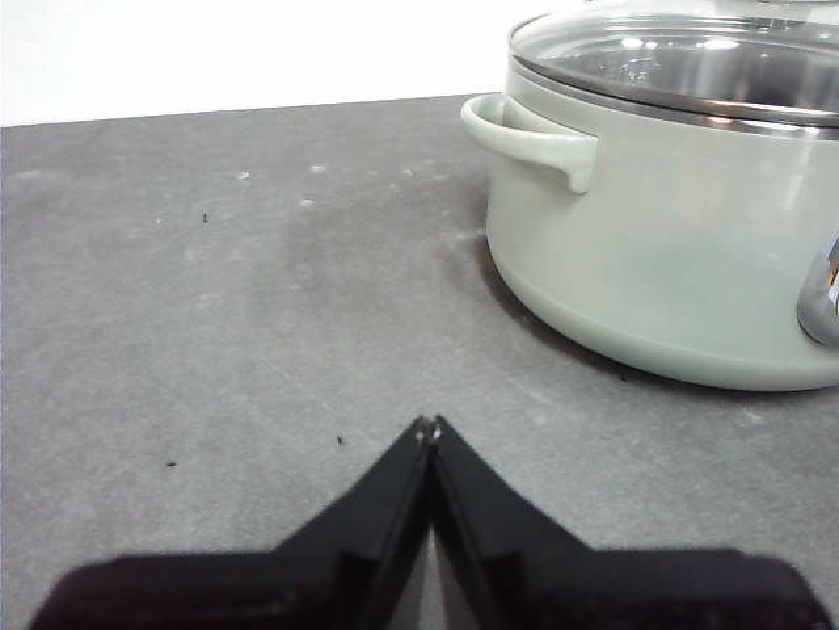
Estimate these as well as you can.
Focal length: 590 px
**Question:** Assuming the pot at 662,141 does not move, does the gripper need to slide leftward to line up with it? Reply YES or NO.
**Answer:** NO.

**Question:** The pot at 662,141 is where the lid at 717,59 needs to go. Does it have to move closer to the camera or farther from the camera?
**Answer:** Closer.

**Question:** To withdraw sideways from the lid at 717,59, should the gripper move to the left or to the right?
**Answer:** Left.

